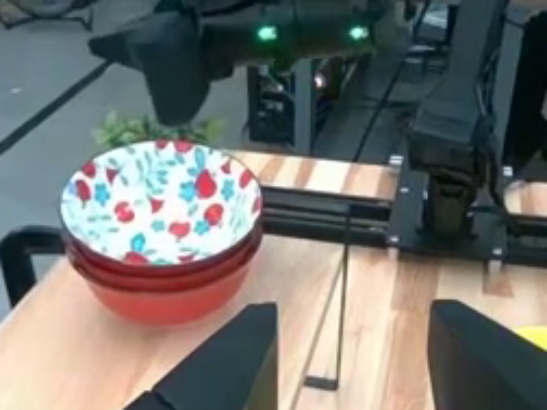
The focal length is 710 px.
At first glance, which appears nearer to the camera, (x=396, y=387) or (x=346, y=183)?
(x=396, y=387)

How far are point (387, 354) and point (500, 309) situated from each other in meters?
0.133

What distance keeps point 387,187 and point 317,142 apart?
1.698 metres

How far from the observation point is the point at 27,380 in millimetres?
404

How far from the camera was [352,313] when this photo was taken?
0.677 meters

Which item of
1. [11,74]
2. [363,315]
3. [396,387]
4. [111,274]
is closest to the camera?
[111,274]

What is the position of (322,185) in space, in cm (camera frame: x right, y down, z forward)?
(6.3, -2.5, 89.1)

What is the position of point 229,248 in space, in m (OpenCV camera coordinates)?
(-0.024, 0.024, 0.392)

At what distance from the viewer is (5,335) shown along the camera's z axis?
0.441 metres

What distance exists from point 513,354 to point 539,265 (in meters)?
0.698

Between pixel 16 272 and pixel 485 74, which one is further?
pixel 16 272

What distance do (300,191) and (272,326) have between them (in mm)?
758

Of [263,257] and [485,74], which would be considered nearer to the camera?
[263,257]

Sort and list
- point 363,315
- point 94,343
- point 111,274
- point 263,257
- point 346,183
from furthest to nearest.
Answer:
point 346,183 > point 363,315 > point 263,257 > point 94,343 > point 111,274

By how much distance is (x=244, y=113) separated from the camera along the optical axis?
303.2 centimetres

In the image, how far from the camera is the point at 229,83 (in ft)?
10.854

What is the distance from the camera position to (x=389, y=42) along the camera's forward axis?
0.455 metres

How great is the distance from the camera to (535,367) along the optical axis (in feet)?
0.264

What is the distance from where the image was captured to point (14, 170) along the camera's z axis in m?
2.677

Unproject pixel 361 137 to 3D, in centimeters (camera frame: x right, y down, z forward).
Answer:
(32.4, -24.5, 256.9)

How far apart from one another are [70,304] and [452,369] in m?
0.405

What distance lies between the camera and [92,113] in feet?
10.170

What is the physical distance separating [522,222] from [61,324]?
0.523m
